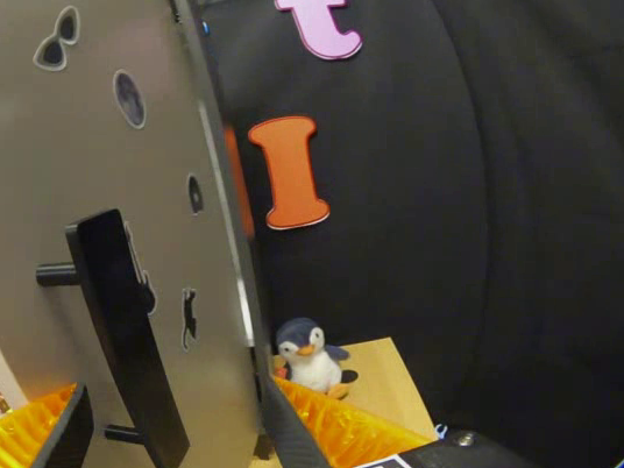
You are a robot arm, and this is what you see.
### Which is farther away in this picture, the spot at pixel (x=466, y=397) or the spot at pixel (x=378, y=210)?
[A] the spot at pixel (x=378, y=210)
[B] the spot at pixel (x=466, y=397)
B

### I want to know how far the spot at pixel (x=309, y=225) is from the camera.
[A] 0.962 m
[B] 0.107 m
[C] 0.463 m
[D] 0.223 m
A

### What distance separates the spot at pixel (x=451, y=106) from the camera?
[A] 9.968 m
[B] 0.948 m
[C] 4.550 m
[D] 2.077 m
B

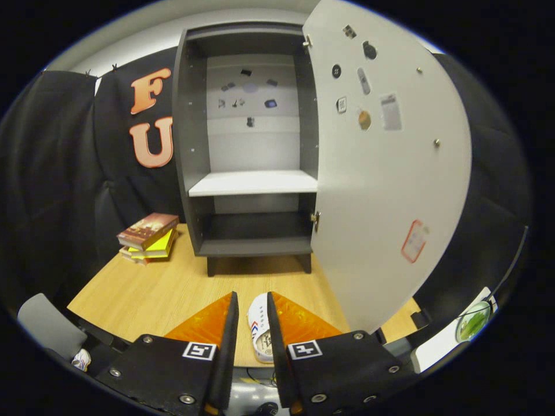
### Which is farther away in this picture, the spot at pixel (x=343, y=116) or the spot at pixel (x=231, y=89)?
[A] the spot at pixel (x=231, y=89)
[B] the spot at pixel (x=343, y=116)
A

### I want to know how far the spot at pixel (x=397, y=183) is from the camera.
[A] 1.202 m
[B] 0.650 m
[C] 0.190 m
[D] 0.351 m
C

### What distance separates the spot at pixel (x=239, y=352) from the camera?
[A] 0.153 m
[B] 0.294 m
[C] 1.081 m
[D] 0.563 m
B

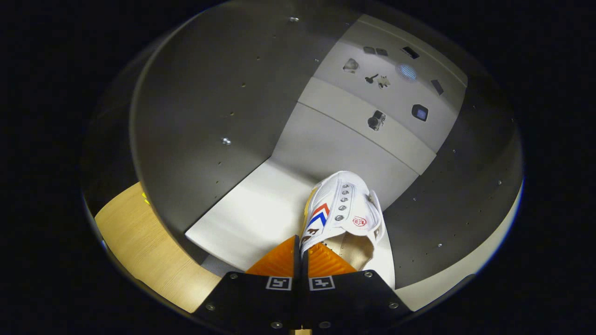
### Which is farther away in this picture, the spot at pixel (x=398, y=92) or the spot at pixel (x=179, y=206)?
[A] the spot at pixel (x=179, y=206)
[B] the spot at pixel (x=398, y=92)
B

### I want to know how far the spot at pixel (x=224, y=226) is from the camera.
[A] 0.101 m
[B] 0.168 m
B

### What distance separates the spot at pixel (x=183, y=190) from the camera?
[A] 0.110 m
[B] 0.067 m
A

